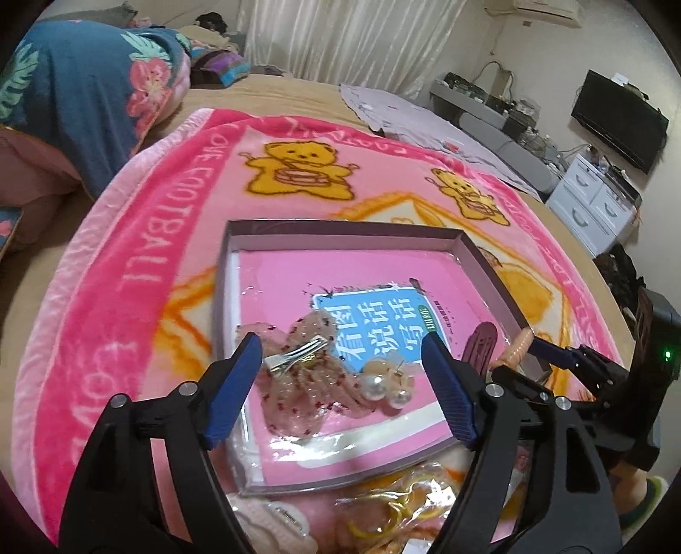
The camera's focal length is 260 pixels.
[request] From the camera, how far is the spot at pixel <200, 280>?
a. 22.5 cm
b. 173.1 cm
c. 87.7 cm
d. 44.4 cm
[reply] a. 22.5 cm
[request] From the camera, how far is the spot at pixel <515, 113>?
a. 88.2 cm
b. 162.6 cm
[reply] b. 162.6 cm
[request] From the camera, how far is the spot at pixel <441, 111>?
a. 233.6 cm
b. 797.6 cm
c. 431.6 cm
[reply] a. 233.6 cm
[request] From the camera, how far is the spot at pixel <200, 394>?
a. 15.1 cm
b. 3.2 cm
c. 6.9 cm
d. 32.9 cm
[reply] c. 6.9 cm
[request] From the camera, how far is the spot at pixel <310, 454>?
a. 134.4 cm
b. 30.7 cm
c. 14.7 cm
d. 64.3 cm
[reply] c. 14.7 cm
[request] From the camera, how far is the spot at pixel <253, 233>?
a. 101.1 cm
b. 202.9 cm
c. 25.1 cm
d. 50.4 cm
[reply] c. 25.1 cm
